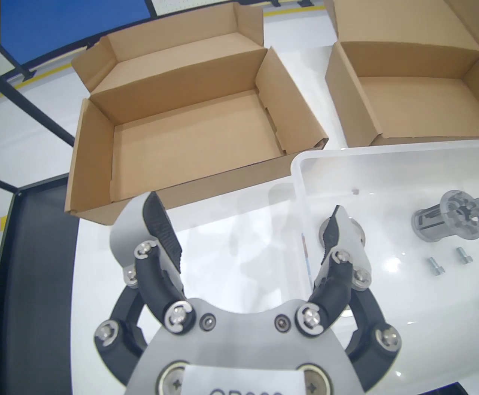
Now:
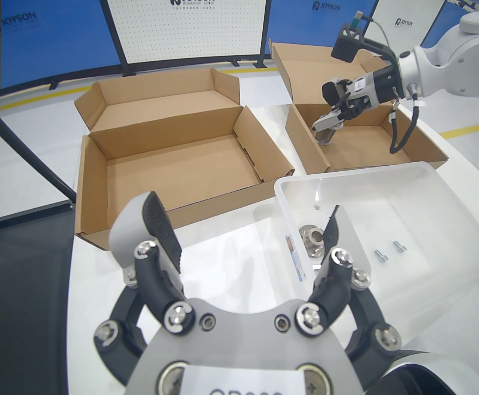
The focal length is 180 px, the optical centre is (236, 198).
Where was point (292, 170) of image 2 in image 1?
[325, 139]
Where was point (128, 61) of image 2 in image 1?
[158, 13]
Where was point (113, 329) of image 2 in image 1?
on the gripper
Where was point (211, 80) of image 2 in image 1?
[234, 19]
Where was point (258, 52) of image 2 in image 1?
out of view
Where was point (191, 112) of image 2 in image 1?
[202, 61]
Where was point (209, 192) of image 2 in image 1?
[218, 164]
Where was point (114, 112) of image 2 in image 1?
[122, 69]
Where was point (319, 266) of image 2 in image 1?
hidden
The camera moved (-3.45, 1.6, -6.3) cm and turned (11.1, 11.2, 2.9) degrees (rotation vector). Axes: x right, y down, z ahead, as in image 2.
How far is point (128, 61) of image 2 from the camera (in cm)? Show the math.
Same point in image 1: (158, 13)
Lens distortion: too large to triangulate
Estimated depth: about 154.8 cm
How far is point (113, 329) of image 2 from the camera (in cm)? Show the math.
Same point in image 1: it moves with the camera, so can't triangulate
Estimated depth: about 6.7 cm
